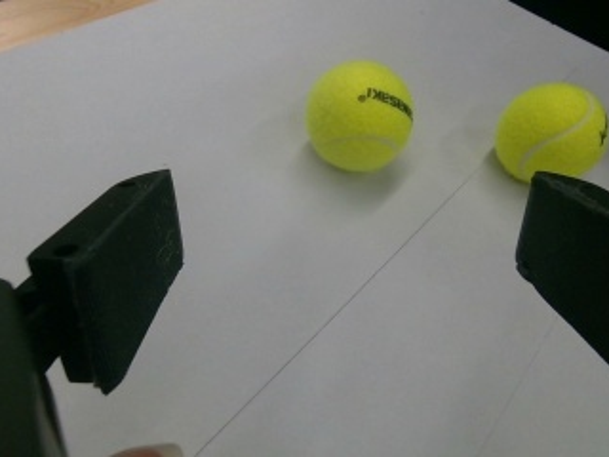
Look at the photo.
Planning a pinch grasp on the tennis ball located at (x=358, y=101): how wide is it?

roughly 61 millimeters

